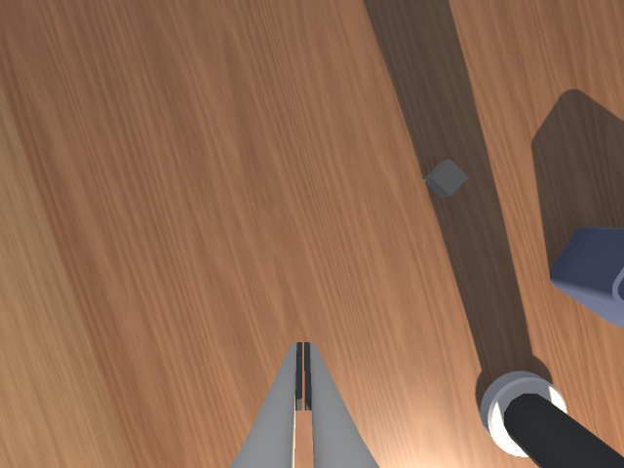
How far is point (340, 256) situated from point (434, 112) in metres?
0.186

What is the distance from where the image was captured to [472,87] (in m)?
0.417

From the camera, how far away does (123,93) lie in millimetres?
398

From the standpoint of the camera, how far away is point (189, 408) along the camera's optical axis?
419mm

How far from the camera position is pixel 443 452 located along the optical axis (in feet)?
1.438

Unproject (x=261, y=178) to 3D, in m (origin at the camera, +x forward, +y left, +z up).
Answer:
(0.410, 0.053, 0.059)

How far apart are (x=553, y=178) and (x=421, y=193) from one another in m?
0.149

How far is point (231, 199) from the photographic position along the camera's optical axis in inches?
16.12

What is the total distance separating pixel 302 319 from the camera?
1.381ft

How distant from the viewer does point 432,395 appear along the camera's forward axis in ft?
1.423

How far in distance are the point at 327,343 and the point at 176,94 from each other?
12.20 inches

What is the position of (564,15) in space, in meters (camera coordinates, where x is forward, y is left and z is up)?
(0.418, -0.274, 0.238)

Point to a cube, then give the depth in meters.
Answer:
(446, 178), 0.394 meters

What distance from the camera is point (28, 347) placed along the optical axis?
32.6 cm

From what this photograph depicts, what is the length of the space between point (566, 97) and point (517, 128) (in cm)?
6.5
